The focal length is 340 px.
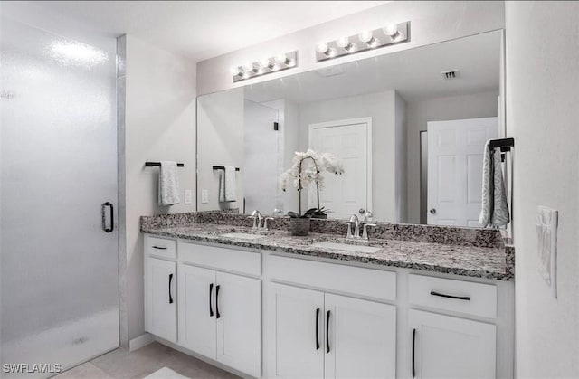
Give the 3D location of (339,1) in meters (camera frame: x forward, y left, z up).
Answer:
(2.03, -0.30, 1.11)

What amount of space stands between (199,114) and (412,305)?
2327 millimetres

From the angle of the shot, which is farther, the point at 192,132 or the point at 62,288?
the point at 192,132

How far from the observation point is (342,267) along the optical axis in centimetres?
163

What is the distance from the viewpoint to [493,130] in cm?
182

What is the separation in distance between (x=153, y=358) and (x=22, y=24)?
226 cm

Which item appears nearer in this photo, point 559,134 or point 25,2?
point 559,134

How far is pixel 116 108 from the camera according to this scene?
250 centimetres

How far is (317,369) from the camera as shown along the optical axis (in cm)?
171

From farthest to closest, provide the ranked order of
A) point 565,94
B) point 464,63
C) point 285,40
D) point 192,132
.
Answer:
point 192,132 > point 285,40 > point 464,63 > point 565,94

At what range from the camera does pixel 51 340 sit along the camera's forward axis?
2.18 metres

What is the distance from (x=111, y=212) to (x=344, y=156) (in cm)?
169

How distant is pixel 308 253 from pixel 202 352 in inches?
43.1

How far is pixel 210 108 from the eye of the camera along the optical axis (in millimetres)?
2984

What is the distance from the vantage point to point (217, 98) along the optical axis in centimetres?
294

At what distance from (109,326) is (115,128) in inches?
56.5

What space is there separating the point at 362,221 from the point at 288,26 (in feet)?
4.62

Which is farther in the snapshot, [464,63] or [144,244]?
[144,244]

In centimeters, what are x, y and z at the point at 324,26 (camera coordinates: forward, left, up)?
(230, -23, 109)

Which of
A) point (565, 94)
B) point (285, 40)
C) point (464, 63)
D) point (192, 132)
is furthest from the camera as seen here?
point (192, 132)

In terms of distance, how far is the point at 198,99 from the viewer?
3004 mm

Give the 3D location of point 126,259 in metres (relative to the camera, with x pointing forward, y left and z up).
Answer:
(2.49, 1.19, -0.51)

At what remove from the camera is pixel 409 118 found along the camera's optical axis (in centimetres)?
207
